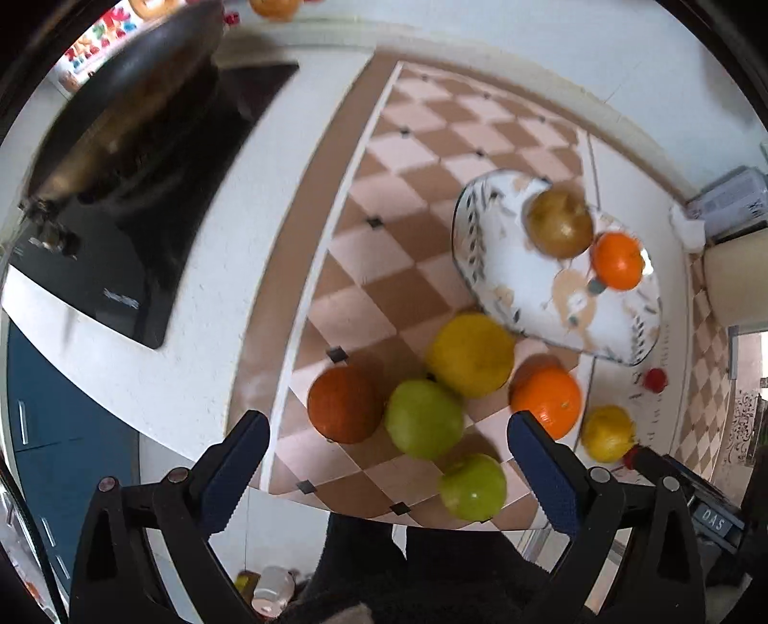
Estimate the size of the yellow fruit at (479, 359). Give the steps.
Physical size ≈ 5.8 cm
Edge pixels: (438, 333), (508, 377)
Apparent size = √((508 − 438)² + (377 − 333)²) = 83 px
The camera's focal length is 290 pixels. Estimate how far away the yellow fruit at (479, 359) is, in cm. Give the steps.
Distance from the camera = focal length × physical size ÷ apparent size = 290 × 5.8 ÷ 83 = 20.3 cm
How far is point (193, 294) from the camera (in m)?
0.23
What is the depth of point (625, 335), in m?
0.25
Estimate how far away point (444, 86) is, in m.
0.28
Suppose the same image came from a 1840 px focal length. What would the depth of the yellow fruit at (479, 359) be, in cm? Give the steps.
Distance from the camera = focal length × physical size ÷ apparent size = 1840 × 5.8 ÷ 83 = 128.6 cm
